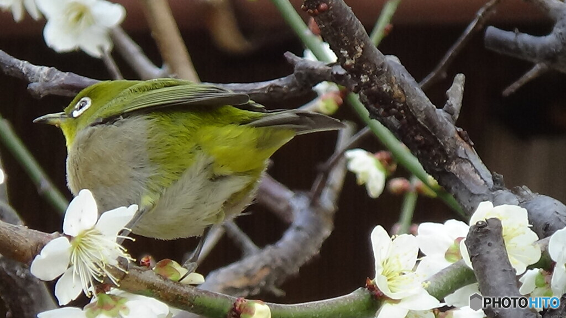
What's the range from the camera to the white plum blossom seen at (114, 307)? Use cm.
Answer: 23.9 centimeters
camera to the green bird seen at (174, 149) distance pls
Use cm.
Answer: 32.6 centimeters
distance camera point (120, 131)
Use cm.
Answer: 33.4 centimeters
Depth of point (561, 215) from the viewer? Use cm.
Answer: 25.4 centimeters
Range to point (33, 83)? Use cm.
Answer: 31.5 centimeters
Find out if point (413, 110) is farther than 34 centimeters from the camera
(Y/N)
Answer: N
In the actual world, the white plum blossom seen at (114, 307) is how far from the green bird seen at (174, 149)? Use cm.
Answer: 9.7 centimeters
